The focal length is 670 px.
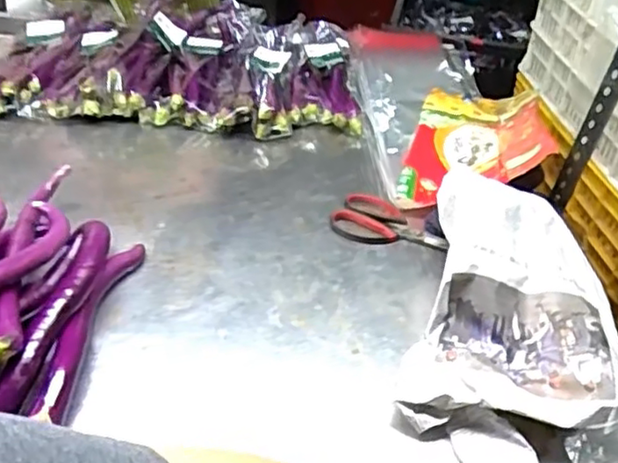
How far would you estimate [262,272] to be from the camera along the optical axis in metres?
0.834

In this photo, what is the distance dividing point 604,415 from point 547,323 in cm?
11.6

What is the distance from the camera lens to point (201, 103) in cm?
115.7

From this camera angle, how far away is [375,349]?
2.421 ft

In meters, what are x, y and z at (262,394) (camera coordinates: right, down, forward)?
(-0.047, 0.169, 0.707)

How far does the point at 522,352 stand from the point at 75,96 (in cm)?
75.2

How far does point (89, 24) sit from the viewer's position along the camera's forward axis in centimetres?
130.0

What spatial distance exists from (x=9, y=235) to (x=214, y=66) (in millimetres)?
524

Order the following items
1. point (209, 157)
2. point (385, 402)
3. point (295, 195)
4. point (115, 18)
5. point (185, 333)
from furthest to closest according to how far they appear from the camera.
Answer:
point (115, 18) > point (209, 157) > point (295, 195) > point (185, 333) > point (385, 402)

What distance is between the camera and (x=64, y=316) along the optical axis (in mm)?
687

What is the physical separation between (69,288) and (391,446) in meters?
0.360

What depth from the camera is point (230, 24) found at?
4.309 feet

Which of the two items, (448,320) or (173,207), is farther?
(173,207)

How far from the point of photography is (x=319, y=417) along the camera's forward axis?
2.225 feet

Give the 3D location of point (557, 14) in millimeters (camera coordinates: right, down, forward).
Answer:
(471, -412, 1245)

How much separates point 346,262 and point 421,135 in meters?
0.338

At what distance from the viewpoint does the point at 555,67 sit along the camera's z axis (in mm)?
1253

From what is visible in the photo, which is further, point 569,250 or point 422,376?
point 569,250

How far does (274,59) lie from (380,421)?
28.49 inches

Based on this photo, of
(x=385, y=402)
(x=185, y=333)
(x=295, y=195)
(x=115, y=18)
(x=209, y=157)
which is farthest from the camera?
(x=115, y=18)

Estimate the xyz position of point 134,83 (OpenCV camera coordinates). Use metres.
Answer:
(-0.279, -0.238, 1.101)

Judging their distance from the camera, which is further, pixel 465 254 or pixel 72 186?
pixel 72 186

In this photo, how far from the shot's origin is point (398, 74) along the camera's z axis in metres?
1.310
